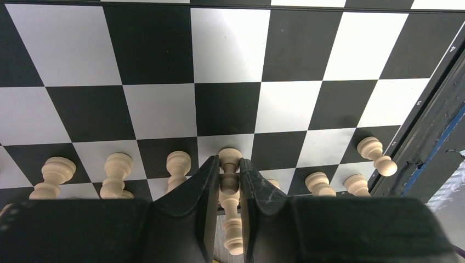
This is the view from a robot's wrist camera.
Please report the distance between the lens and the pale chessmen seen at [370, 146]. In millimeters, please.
163 millimetres
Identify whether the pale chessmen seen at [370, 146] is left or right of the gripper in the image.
Right
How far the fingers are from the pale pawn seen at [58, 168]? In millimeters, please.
99 millimetres
